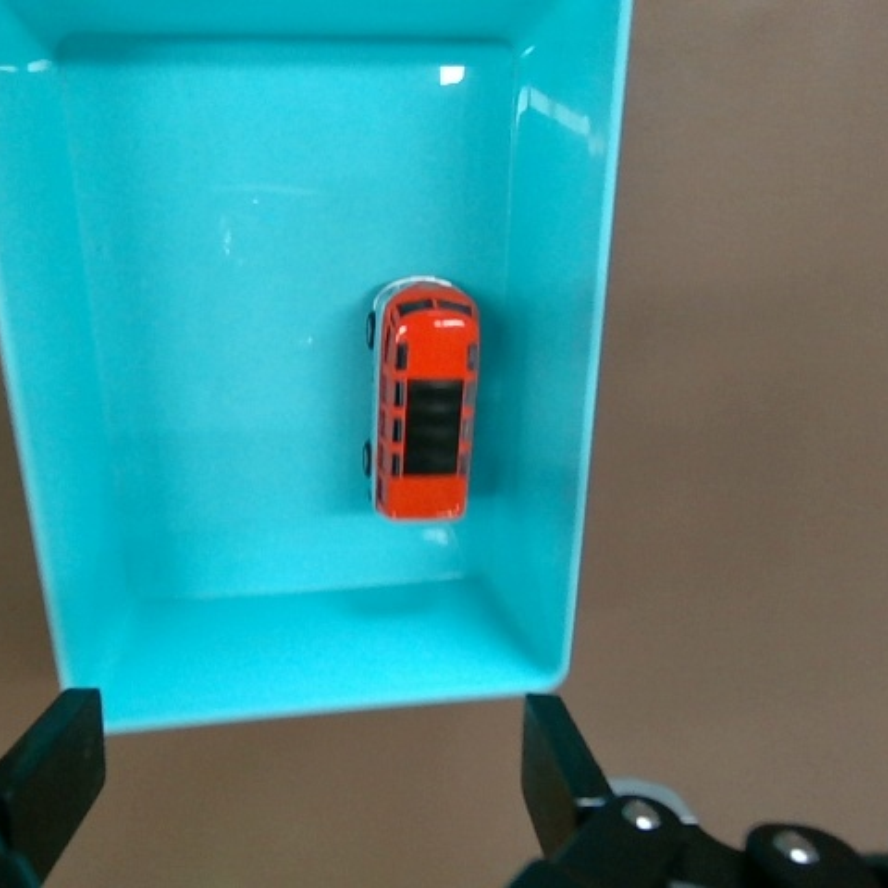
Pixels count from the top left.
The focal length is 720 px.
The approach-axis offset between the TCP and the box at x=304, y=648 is 21.7cm.
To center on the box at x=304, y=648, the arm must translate left.
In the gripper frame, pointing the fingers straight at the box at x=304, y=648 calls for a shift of 2.1cm left and 7.5cm down.
